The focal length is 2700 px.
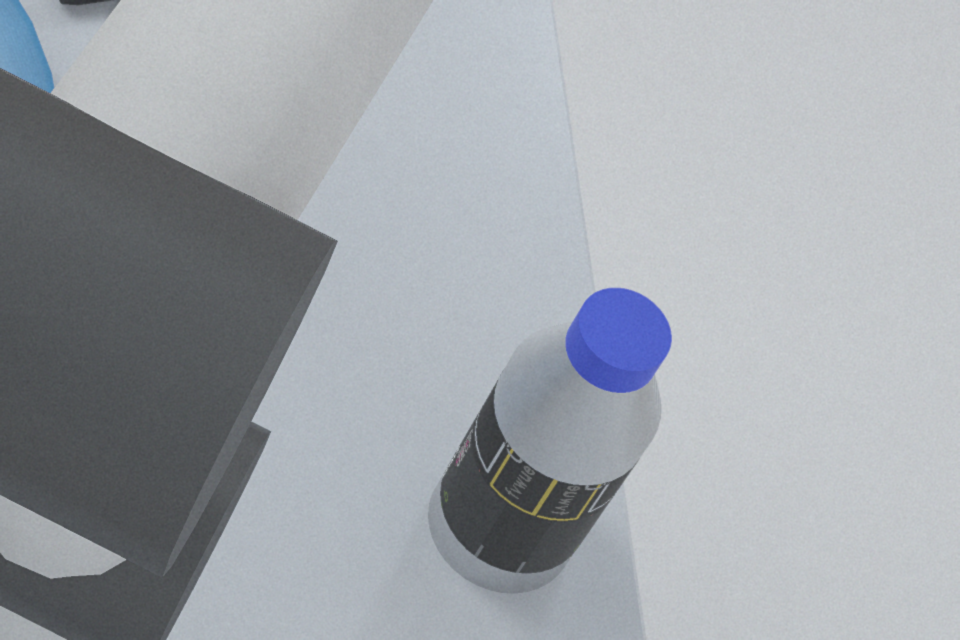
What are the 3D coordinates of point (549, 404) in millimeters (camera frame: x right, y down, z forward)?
(21, 26, 832)

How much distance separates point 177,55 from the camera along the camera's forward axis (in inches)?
19.84

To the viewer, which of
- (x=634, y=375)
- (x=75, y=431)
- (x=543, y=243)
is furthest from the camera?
(x=543, y=243)

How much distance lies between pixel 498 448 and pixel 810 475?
1.10 m

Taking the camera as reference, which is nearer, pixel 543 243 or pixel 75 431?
pixel 75 431

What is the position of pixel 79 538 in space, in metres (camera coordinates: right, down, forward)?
(-0.087, 0.048, 0.588)

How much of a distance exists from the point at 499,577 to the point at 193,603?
10.3cm

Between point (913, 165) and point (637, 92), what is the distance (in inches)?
9.03

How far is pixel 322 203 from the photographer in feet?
3.19

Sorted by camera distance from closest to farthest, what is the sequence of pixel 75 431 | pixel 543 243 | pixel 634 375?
pixel 75 431 → pixel 634 375 → pixel 543 243

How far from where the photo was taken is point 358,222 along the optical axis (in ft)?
3.19

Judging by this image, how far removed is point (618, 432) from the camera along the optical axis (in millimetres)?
835

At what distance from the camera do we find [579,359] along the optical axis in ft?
2.69

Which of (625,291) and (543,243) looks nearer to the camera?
(625,291)

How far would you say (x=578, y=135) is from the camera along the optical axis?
2.03m

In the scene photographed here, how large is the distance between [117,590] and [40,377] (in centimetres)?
19.7

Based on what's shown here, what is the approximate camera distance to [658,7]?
2.13 m

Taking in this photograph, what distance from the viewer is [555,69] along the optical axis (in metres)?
1.04

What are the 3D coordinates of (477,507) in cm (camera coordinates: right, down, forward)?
(-0.1, 6.1, 87.8)

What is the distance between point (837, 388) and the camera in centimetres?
197.3

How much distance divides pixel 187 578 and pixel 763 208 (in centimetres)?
143.7

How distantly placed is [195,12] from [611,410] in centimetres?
34.0
